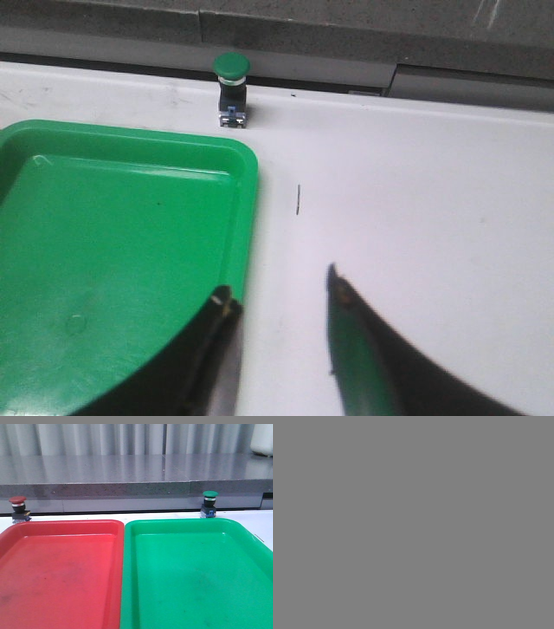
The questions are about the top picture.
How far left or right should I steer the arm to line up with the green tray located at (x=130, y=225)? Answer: Maybe 0.141 meters left.
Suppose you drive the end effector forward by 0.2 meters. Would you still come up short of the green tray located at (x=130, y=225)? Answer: Yes.
